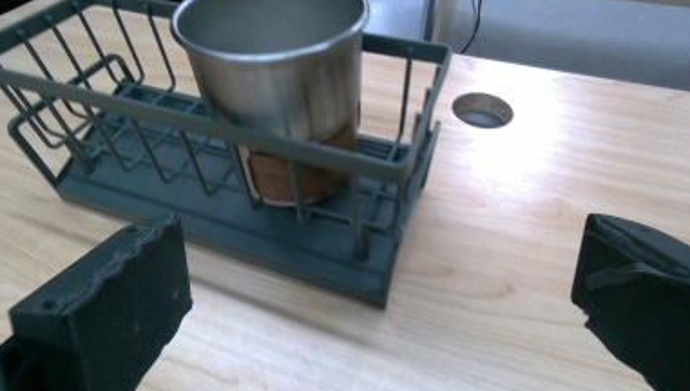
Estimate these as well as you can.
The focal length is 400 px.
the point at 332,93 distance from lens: 153mm
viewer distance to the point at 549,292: 216mm
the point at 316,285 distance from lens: 219mm
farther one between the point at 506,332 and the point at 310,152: the point at 506,332
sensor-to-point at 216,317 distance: 209mm
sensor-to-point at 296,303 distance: 214mm
